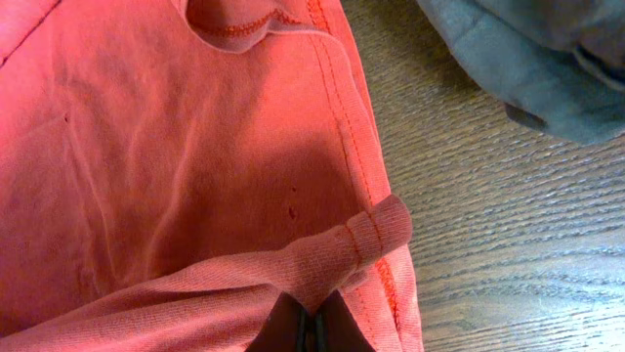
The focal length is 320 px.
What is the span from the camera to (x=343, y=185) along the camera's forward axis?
13.4 cm

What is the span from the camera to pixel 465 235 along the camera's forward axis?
4.79 inches

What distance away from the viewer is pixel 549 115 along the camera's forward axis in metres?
0.081

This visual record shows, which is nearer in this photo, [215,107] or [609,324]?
[609,324]

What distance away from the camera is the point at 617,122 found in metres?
0.074

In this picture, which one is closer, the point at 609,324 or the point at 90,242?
the point at 609,324

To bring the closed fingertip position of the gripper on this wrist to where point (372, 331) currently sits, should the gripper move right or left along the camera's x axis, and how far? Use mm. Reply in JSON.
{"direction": "right", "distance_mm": 25}

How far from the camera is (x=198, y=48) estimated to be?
0.526 ft

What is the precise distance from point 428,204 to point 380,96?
0.049 metres

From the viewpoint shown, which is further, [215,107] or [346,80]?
[215,107]

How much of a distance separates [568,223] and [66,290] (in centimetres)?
25.4

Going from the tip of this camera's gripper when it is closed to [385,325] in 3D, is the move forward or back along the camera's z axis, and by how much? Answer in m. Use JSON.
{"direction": "forward", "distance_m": 0.030}

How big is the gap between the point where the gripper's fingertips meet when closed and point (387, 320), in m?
0.049

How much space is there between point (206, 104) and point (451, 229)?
0.126 m

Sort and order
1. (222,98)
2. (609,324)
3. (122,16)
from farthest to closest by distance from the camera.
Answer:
(122,16), (222,98), (609,324)

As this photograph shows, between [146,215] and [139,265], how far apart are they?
0.087ft

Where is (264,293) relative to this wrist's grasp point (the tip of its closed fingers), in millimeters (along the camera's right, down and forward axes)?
(-19, 15, 39)

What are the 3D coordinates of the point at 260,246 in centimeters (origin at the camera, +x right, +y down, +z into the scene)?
(-2.3, 3.3, 14.7)

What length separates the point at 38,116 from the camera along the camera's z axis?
0.198 m

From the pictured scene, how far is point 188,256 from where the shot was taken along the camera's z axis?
6.27 inches

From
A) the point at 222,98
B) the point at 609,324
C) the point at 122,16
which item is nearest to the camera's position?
the point at 609,324

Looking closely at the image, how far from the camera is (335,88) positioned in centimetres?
13.7

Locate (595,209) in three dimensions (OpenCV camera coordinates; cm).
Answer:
(9.9, 1.2, 10.9)

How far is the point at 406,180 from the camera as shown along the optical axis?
12.9cm

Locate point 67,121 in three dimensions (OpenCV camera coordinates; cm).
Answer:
(-14.6, -3.2, 19.0)

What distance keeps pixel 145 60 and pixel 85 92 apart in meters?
0.047

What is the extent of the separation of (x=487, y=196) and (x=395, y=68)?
0.062 metres
